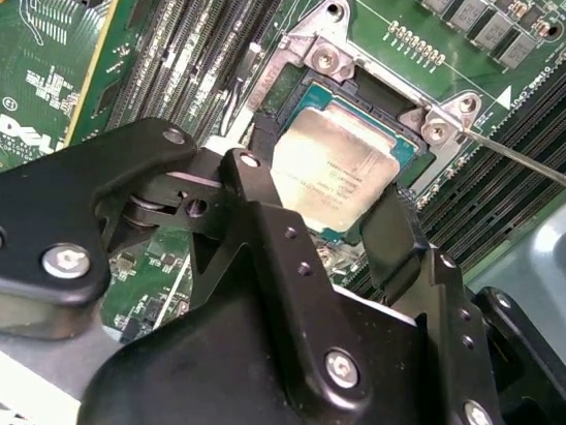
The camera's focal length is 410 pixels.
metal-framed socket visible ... yes
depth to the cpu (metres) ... 0.148
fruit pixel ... fruit not visible
